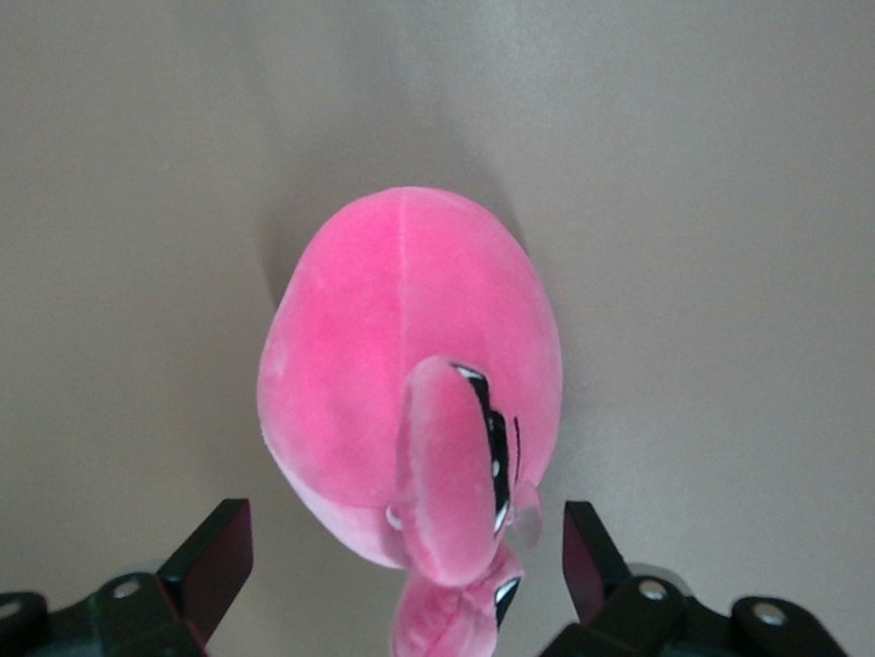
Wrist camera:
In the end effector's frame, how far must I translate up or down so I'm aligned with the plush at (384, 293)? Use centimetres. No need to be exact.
It's 7 cm up.
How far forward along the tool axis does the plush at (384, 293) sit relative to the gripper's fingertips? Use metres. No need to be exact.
0.04 m ahead.
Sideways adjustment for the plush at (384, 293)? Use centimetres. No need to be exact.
That's 1 cm left.
